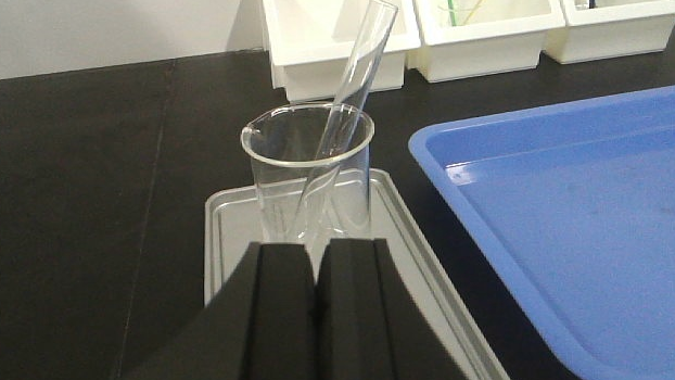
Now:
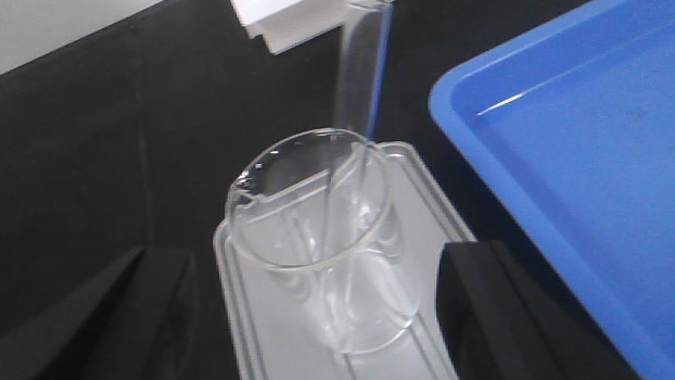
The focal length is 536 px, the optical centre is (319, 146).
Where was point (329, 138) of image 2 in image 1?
[328, 111]
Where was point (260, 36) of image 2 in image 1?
[283, 88]
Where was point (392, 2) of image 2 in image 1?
[395, 89]
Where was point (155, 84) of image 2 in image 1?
[182, 103]
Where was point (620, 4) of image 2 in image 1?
[569, 112]
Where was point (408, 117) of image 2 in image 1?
[389, 161]
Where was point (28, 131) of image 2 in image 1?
[59, 113]
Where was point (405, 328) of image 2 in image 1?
hidden
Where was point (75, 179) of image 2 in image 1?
[92, 151]
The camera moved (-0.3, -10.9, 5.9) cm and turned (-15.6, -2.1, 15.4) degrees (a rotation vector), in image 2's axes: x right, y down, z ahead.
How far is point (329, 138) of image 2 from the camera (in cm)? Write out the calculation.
Match in image 1: (328, 111)
Lens distortion: small
Corrected for the turn = (328, 111) rotated by (15.6, 2.1, -15.4) degrees = (318, -44)
Shift in y = -44 − 138 = -182 px
Pixels from centre = -44 − 146 = -190 px
Depth = (focal length × move down − pixels from centre × move ahead) / shift = (536 × (-10.9) − (-190) × 5.9) / (-182) = (-5842.4 − (-1121)) / (-182) = -4721.4 / (-182) = 25.9 cm
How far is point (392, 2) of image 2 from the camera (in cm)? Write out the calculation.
Match in image 1: (395, 89)
Lens distortion: small
Corrected for the turn = (395, 89) rotated by (15.6, 2.1, -15.4) degrees = (382, -89)
Shift in y = -89 − 2 = -91 px
Pixels from centre = -89 − 146 = -235 px
Depth = (focal length × move down − pixels from centre × move ahead) / shift = (536 × (-10.9) − (-235) × 5.9) / (-91) = (-5842.4 − (-1386.5)) / (-91) = -4455.9 / (-91) = 49.0 cm
